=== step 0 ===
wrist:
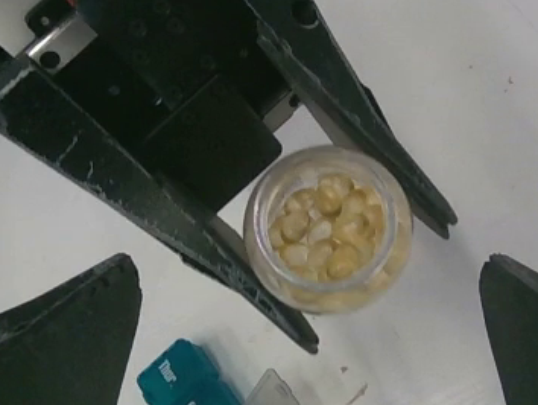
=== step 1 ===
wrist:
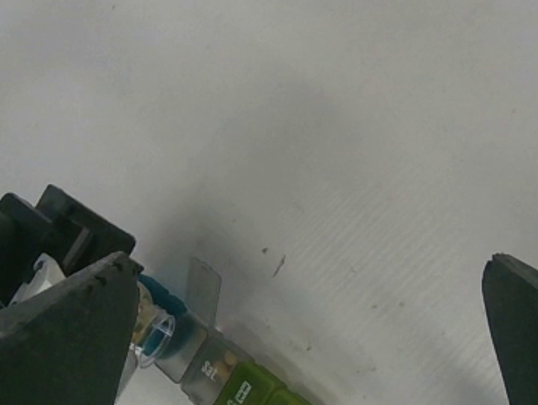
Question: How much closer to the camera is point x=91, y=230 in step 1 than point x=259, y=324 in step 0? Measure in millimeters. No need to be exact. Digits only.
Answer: 86

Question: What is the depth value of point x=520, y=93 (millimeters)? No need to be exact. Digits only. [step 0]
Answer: 362

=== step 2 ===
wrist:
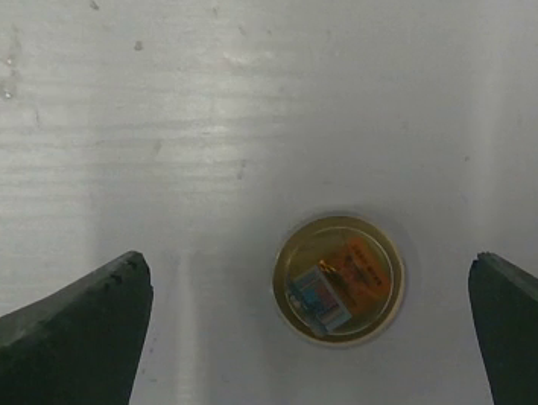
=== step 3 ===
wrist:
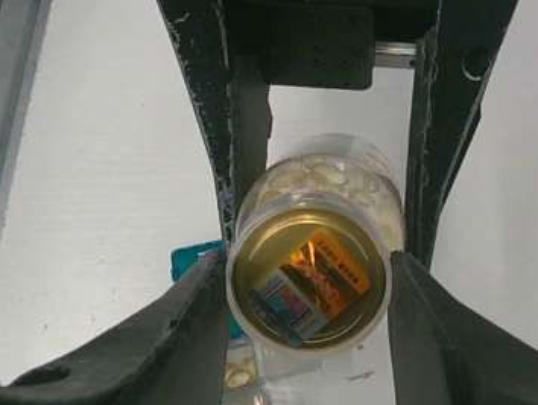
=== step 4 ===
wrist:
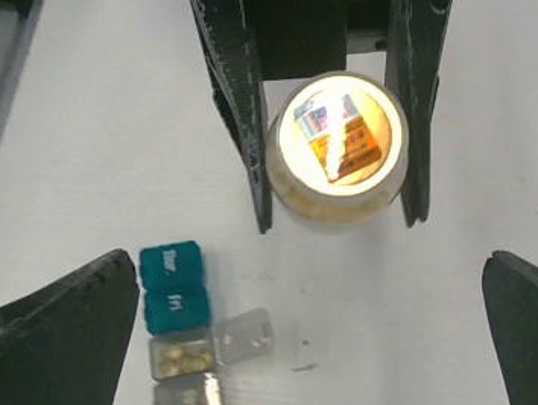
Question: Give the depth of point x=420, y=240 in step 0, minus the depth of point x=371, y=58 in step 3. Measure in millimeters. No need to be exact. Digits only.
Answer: 147

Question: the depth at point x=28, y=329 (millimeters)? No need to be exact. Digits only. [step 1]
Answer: 97

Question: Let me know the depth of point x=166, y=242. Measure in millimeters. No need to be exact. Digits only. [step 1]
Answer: 438

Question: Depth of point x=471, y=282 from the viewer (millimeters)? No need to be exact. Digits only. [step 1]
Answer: 321

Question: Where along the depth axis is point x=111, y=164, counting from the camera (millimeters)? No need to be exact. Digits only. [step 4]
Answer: 444

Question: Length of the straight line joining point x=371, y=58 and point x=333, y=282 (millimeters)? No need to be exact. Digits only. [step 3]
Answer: 96

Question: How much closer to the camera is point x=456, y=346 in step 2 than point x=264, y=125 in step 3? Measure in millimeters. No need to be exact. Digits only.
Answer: 38

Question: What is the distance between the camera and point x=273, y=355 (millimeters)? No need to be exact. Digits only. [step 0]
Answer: 357

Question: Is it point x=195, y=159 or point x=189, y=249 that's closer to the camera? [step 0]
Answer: point x=189, y=249

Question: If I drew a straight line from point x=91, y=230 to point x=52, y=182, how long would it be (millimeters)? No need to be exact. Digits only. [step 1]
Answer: 263

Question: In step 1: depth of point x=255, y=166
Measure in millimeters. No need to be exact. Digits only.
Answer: 420

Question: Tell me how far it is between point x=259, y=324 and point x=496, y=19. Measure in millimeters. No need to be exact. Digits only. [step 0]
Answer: 257

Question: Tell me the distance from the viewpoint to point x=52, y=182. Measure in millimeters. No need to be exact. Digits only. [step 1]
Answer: 522

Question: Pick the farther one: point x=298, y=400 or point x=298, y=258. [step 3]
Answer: point x=298, y=400

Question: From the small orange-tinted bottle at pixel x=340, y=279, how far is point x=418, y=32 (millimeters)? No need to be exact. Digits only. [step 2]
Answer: 75

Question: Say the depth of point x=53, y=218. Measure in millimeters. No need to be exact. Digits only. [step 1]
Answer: 286

